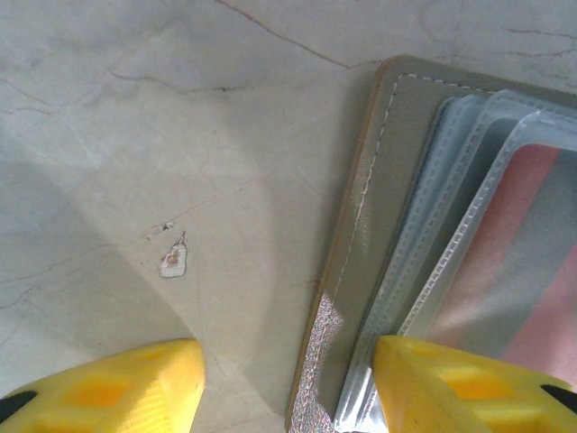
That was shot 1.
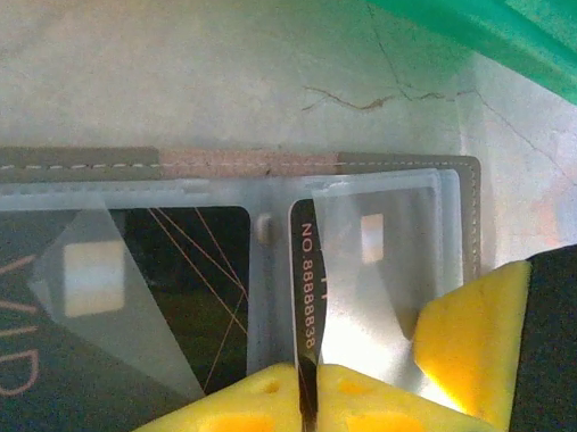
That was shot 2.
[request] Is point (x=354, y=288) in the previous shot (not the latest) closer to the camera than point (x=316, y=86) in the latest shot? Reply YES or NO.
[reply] YES.
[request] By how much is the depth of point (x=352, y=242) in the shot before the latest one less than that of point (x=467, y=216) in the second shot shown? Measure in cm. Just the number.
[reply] 6.3
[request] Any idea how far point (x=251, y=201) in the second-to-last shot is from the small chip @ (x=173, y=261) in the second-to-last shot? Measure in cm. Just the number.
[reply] 2.2
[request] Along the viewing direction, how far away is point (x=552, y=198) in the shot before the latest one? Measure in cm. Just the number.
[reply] 8.1
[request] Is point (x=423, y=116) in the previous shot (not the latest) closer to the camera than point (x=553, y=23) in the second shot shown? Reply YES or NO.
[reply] YES.
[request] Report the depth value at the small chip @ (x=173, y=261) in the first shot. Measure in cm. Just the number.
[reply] 7.8
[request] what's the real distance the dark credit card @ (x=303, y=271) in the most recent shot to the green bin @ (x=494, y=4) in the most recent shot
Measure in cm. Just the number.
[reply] 6.2
